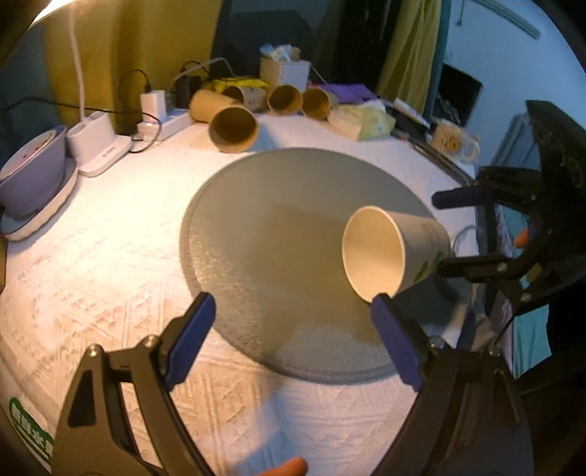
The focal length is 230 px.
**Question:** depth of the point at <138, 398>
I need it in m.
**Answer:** 0.041 metres

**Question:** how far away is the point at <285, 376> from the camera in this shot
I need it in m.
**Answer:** 0.130 metres

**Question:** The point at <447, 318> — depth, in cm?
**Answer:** 17.2 centimetres

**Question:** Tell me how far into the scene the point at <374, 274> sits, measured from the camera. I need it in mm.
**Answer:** 174 millimetres

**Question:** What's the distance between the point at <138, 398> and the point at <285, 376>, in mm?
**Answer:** 108 millimetres

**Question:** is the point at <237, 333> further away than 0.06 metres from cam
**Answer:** Yes

